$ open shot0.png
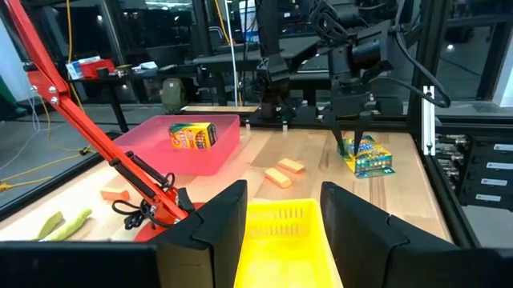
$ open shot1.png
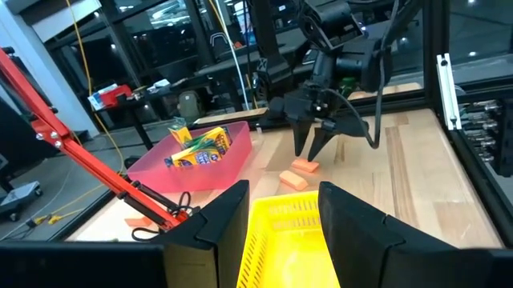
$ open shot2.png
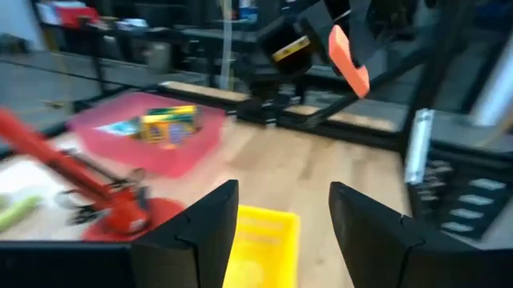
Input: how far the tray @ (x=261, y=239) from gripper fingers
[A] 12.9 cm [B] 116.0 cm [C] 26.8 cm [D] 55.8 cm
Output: [C] 26.8 cm
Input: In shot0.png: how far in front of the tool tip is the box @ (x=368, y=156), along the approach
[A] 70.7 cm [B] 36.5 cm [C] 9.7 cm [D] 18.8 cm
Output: [B] 36.5 cm
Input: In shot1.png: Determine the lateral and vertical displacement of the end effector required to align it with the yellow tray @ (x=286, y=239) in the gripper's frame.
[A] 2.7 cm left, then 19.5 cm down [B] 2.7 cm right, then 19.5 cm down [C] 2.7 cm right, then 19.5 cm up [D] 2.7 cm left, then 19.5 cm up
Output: [B] 2.7 cm right, then 19.5 cm down
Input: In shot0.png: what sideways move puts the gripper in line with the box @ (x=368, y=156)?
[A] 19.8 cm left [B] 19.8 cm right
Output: [B] 19.8 cm right
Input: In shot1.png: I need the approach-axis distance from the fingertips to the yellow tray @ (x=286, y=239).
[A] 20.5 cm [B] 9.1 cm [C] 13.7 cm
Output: [A] 20.5 cm
